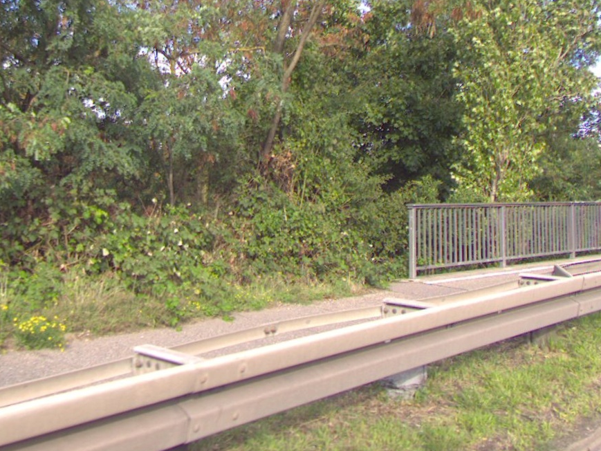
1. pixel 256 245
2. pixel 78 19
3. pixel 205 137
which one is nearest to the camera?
pixel 78 19

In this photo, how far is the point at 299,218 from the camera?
9980 mm

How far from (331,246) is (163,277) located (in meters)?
3.14

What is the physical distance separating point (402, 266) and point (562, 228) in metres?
4.44

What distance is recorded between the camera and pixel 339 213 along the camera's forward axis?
1099 centimetres

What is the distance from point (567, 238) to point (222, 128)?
7.57 m

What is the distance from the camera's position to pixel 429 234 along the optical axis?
10.2 metres

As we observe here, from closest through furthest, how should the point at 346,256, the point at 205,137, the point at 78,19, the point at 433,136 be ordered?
the point at 78,19 < the point at 205,137 < the point at 346,256 < the point at 433,136

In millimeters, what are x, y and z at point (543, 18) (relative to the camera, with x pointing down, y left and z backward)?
(-3627, -4283, -13361)

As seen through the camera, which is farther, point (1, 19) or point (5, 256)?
point (1, 19)

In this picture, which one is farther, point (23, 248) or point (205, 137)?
point (205, 137)

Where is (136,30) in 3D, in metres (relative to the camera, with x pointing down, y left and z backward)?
(-2.06, 1.77, -7.24)

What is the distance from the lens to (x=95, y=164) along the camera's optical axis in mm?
7284

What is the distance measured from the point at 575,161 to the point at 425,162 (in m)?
7.73

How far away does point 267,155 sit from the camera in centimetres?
994

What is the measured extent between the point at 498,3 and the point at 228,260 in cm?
683

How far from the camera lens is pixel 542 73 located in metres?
12.9

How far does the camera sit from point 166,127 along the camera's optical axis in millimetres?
8568

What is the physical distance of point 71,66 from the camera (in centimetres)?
790

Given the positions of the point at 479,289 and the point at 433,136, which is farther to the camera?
the point at 433,136

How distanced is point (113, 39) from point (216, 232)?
9.10ft

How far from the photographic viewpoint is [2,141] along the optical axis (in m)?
6.39

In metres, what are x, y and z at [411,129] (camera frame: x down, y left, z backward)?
(-2.08, -2.42, -16.17)
